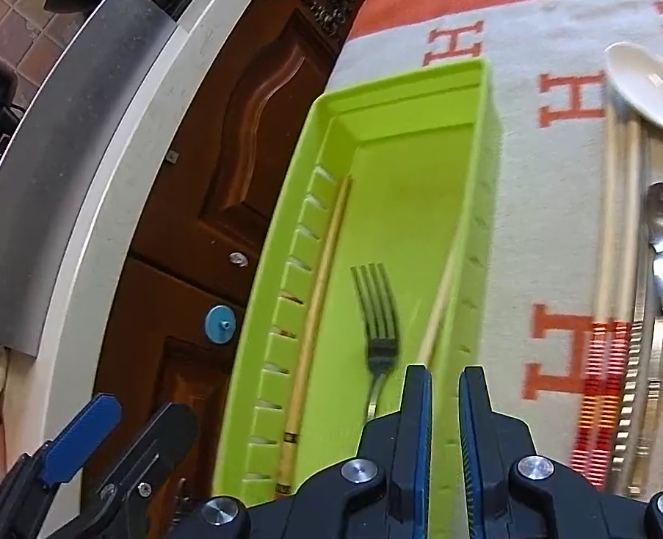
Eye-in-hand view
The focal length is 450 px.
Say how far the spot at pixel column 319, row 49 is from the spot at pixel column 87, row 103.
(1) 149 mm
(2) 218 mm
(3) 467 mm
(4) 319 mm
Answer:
(4)
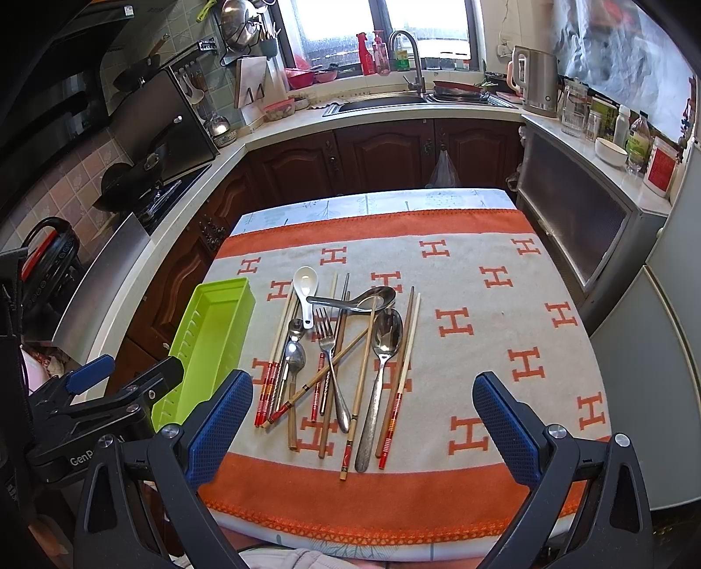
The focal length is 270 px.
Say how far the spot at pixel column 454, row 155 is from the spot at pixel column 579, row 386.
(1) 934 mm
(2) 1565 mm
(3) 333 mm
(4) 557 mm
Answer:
(1)
